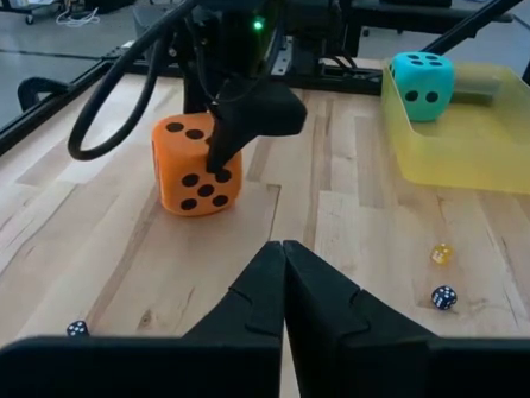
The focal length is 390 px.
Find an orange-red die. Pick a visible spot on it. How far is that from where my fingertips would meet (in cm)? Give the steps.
Where the fingertips would meet: at (283, 255), depth ≈ 11.0 cm
Orange-red die: at (199, 191), depth ≈ 37.7 cm
Forward = object depth - fingertip depth = 37.7 - 11.0 = 26.7 cm
Right of the fingertips ≈ -5.8 cm
Down from the fingertips ≈ -1.5 cm
Straight-line distance = √(forward² + right² + down²) = √(26.7² + (-5.8)² + (-1.5)²) = 27.4 cm
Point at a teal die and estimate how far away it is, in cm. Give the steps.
Position in the image: (423, 71)
Edge pixels: (423, 52), (423, 120)
Span in pixels = 120 - 52 = 68 px
Physical span ≈ 9.7 cm
Depth = focal length × physical span / span in pixels = 390 × 9.7 / 68 = 55.6 cm
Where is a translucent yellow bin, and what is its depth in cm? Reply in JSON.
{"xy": [502, 144], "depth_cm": 40.5}
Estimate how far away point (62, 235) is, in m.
0.38
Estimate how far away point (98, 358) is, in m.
0.04
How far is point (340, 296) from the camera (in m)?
0.07
